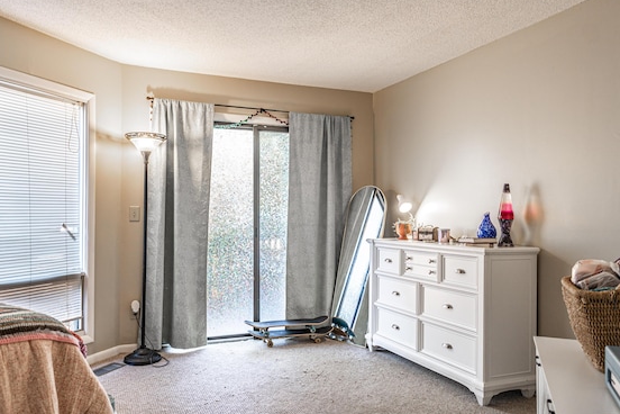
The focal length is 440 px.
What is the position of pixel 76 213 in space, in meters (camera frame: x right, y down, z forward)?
(-1.83, 0.05, 3.37)

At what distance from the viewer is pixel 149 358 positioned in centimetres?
347

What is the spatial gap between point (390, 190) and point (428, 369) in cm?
178

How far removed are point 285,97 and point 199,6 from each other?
5.82 feet

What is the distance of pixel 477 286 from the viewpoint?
2.81 m

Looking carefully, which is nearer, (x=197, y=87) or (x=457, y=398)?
(x=457, y=398)

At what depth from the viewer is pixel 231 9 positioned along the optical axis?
8.81 ft

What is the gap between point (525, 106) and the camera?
301 cm

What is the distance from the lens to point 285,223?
437 centimetres

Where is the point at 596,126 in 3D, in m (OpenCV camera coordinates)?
(1.65, -0.46, 2.57)

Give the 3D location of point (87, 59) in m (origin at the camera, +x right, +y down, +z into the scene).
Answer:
(-1.76, -1.17, 3.40)

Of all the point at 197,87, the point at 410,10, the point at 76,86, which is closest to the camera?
the point at 410,10

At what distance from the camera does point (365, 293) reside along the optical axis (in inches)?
161

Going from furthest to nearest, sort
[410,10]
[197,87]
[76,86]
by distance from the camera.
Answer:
[197,87] > [76,86] > [410,10]

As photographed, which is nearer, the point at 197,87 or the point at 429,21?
the point at 429,21

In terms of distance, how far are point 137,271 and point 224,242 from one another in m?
0.81

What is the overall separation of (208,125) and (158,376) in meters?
2.13

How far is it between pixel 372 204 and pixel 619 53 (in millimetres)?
2335

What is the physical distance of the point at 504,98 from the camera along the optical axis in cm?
316

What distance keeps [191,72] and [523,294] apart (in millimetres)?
3227

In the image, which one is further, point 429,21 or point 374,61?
point 374,61

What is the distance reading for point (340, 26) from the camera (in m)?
2.95

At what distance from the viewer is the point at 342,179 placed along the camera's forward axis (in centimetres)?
449
